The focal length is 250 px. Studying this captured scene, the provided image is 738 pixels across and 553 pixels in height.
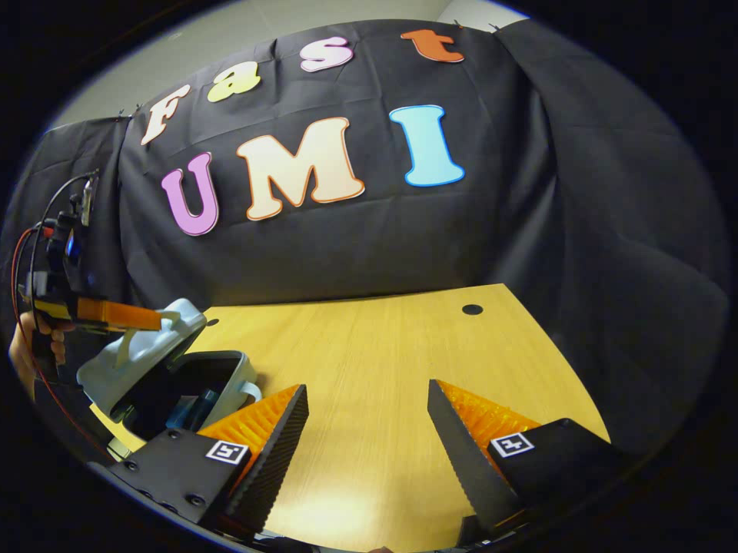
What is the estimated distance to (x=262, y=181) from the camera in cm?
66.9

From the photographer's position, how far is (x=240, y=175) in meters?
0.66

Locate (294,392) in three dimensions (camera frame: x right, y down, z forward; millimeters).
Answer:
(-46, 81, 132)

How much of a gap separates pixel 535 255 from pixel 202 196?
46.23 inches

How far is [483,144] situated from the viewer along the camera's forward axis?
609mm

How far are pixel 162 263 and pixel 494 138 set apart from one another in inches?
54.47

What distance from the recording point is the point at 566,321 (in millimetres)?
716

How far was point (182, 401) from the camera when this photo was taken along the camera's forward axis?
345 mm

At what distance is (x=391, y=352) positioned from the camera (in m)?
0.52

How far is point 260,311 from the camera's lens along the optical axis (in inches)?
31.87

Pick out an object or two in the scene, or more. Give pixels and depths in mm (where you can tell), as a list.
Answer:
- desk [372,346]: 551 mm
- bluish skin care product [199,405]: 321 mm
- suitcase [141,353]

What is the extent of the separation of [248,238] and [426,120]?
71.7 cm

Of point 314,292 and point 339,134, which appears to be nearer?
point 339,134

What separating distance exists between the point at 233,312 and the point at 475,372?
2.735ft

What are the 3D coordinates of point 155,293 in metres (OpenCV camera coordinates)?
(-0.977, 0.080, 0.806)

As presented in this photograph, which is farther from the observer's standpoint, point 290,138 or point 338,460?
point 290,138

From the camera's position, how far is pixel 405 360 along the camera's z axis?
1.589 ft
